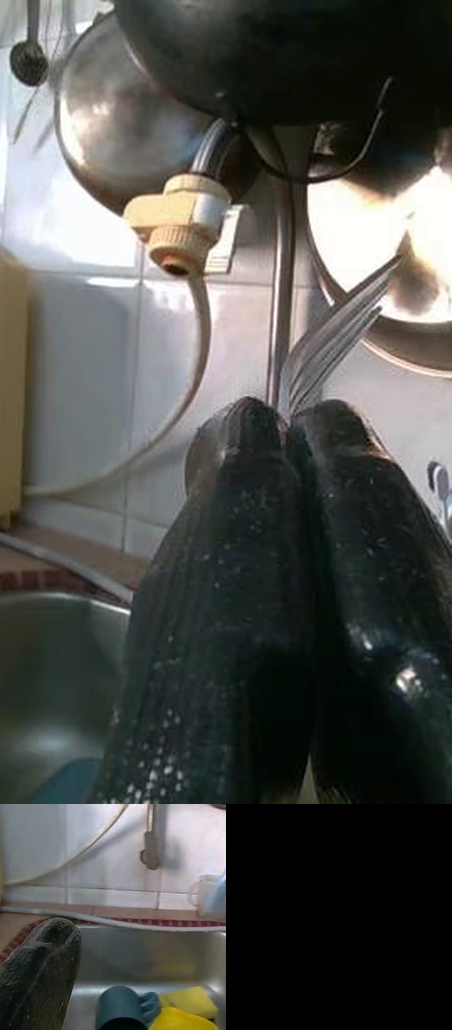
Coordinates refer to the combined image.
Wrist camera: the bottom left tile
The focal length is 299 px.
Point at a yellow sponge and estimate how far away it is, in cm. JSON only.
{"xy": [192, 998], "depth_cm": 56.2}
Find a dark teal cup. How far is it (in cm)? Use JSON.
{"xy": [120, 1020], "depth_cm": 47.0}
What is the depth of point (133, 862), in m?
0.605
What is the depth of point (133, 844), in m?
0.593
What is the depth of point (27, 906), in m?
0.582
